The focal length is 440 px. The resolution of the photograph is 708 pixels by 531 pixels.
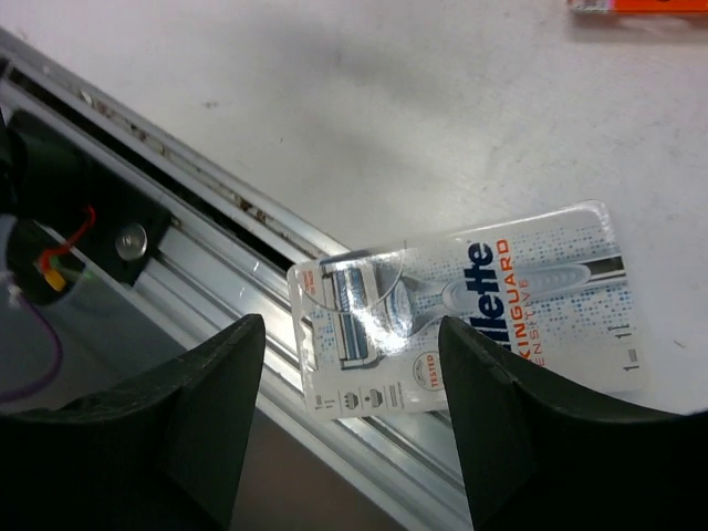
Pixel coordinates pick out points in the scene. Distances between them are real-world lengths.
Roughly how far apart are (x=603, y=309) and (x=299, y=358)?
0.603ft

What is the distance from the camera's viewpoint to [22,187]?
29.8cm

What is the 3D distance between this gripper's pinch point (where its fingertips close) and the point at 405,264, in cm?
12.7

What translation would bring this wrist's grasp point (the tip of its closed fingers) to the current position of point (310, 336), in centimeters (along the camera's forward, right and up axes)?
(13.8, -2.4, -2.9)

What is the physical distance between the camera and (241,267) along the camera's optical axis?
1.061ft

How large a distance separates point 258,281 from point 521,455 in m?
0.264

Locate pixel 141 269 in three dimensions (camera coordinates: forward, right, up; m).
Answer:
(0.344, -0.167, -0.004)

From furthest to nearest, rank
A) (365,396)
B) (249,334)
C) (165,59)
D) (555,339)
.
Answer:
(165,59), (365,396), (555,339), (249,334)

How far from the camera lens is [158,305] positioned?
1.104 ft

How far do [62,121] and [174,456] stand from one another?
16.35 inches

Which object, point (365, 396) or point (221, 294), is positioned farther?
point (221, 294)

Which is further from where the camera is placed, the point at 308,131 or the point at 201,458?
the point at 308,131

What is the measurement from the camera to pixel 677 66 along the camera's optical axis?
25.7cm

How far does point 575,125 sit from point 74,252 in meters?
0.390

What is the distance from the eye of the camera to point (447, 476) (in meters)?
0.270

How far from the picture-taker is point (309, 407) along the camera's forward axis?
0.934ft

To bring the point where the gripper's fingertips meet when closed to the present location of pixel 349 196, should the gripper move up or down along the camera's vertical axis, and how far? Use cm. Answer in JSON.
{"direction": "up", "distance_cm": 6.6}

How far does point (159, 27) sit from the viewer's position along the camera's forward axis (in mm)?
363

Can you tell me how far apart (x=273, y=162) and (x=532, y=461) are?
288 millimetres

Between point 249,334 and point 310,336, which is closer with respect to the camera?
point 249,334

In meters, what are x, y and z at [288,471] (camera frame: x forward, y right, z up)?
(0.298, -0.044, -0.143)

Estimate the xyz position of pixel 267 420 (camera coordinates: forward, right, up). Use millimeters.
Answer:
(305, -60, -110)

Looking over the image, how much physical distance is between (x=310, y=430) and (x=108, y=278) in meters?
0.205

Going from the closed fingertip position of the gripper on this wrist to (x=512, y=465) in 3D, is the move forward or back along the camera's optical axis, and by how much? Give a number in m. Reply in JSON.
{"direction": "back", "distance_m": 0.071}

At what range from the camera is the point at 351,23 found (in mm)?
317

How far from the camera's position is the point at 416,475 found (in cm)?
27.5

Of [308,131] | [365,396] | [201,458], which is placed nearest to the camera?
[201,458]
